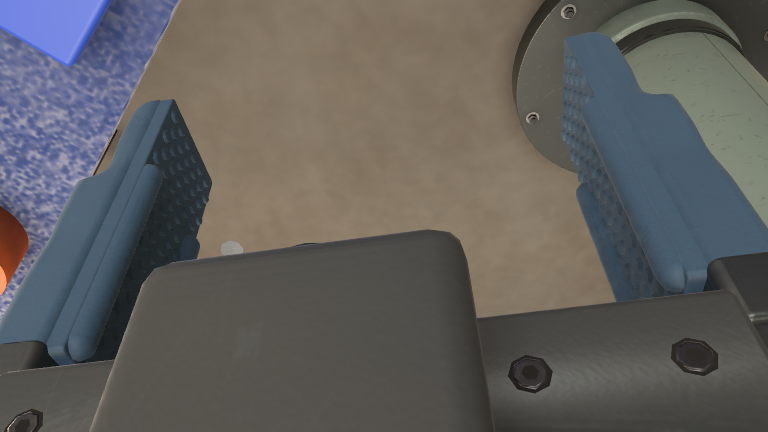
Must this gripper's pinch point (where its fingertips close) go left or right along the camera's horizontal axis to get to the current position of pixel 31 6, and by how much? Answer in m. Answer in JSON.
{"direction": "left", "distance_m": 0.162}

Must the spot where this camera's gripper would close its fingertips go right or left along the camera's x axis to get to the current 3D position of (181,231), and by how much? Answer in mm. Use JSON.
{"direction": "left", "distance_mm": 45}

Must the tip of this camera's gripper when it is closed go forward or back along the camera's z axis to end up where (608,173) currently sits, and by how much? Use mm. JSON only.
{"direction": "back", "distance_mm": 46}

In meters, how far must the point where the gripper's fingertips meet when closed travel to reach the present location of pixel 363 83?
1.047

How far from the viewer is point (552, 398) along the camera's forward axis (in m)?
0.066

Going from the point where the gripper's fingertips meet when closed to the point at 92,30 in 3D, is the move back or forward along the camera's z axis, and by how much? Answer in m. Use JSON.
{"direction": "forward", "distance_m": 0.141}

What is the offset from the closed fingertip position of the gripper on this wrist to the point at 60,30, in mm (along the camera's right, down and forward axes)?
(-153, -64, 138)

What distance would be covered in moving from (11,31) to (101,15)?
4.5 cm

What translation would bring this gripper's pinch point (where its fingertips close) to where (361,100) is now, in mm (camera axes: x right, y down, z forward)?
(-42, -202, 1046)

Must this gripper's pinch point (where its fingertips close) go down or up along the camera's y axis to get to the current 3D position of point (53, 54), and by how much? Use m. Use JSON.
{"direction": "up", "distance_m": 0.054}

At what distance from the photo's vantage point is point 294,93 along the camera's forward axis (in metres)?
1.189

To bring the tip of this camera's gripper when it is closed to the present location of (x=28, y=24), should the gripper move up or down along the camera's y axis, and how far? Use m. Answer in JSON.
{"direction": "up", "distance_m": 0.066}

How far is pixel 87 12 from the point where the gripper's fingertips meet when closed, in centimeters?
20.3

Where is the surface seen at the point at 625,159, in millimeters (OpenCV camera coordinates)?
(43, -10, 108)

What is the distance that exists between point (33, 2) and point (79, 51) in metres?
0.029

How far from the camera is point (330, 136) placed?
49.55 inches

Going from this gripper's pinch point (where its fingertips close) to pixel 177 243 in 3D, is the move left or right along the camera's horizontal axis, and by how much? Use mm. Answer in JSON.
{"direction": "left", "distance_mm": 45}

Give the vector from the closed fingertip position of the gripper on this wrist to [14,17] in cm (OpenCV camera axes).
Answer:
(-17.2, -6.8, 13.3)

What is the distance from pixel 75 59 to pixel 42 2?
31 millimetres

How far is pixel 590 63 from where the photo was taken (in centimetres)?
13.2
